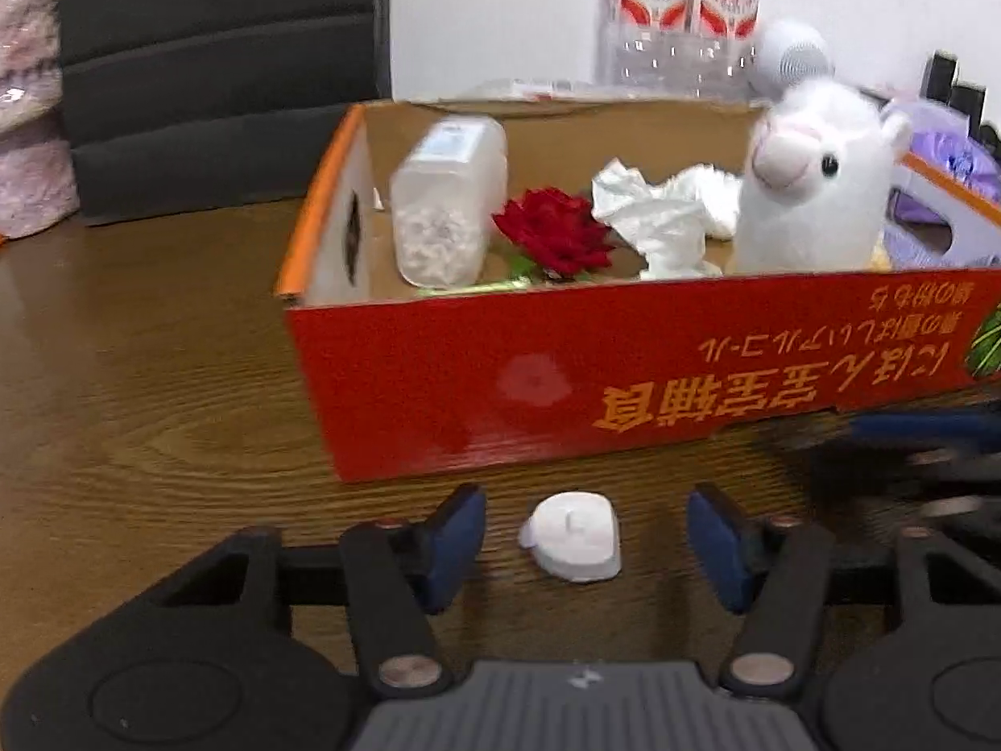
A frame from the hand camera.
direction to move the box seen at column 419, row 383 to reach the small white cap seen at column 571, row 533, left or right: right
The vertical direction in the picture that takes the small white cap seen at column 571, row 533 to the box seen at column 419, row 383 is up.
